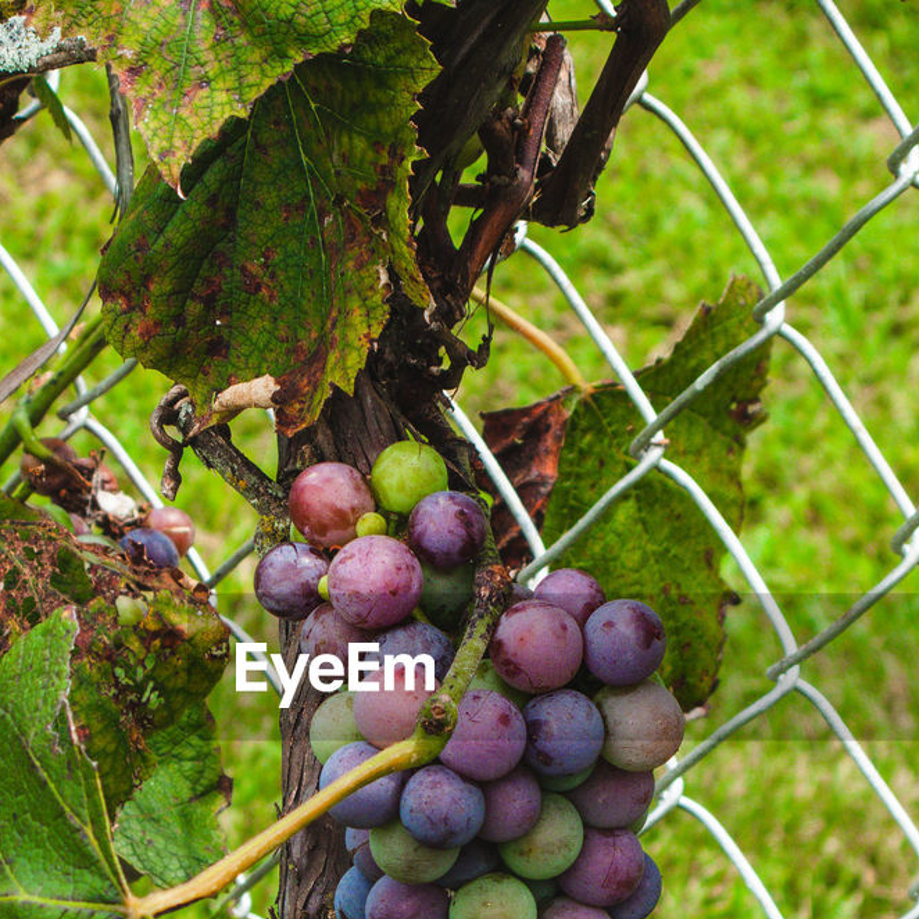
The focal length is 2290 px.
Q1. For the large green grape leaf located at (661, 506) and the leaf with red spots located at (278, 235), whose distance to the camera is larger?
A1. the large green grape leaf

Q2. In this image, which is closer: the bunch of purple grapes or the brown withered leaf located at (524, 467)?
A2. the bunch of purple grapes

